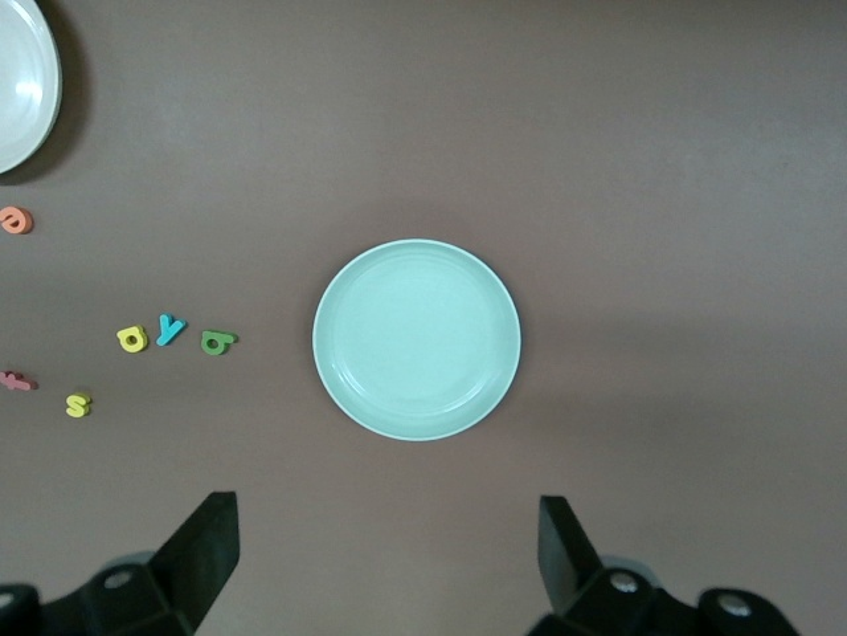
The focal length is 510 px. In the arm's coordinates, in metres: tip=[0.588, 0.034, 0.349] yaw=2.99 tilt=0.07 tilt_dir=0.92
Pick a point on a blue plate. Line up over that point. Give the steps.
Blue plate: at (416, 337)
Where the gripper would land: (424, 316)
Offset right in the picture ≈ -0.009 m
Offset up in the picture ≈ -0.022 m
Picture right, in the arm's axes = (cos(yaw), sin(yaw)) = (cos(2.99), sin(2.99)) = (-0.989, 0.151)
Picture up, in the arm's axes = (-sin(yaw), cos(yaw)) = (-0.151, -0.989)
Move = offset right × picture right + offset up × picture up = -0.009 × (-0.989, 0.151) + (-0.022) × (-0.151, -0.989) = (0.012, 0.020) m
New position = tip + move = (0.588, 0.034) + (0.012, 0.020) = (0.600, 0.054) m
Length of the move = √(0.012² + 0.020²) = 0.023 m
Lined up before the move (within 0.02 m)? 0.023 ≥ 0.02, so no
